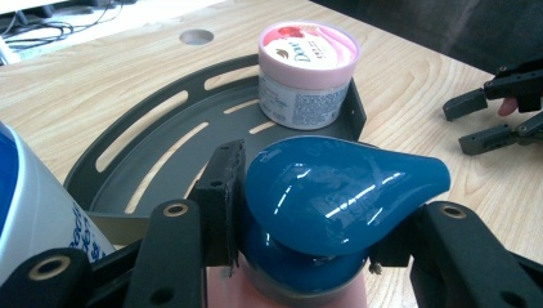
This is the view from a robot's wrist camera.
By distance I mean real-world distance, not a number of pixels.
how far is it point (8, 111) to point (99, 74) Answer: 9.6 centimetres
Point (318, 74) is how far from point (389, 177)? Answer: 18.0 centimetres
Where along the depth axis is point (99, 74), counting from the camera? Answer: 33.5 centimetres
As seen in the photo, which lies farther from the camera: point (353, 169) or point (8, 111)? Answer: point (8, 111)
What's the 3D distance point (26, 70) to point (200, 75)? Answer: 22.7 centimetres
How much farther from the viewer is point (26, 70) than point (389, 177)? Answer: 25.8 centimetres
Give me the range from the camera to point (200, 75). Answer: 28.2 centimetres
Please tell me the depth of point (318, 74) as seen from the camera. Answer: 23.8 centimetres
